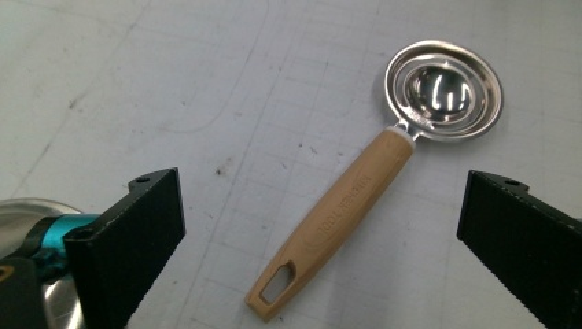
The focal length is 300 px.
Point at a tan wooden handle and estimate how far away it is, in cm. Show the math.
Position in the image: (357, 206)
Endpoints: (254, 310), (407, 133)
Size in the image = √((407 - 254)² + (310 - 133)²) = 234 px
Physical size ≈ 12.2 cm
Distance from the camera = focal length · physical size / size in the image = 300 · 12.2 / 234 = 15.6 cm
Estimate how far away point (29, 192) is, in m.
0.179
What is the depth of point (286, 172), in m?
0.180
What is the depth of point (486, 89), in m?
0.190
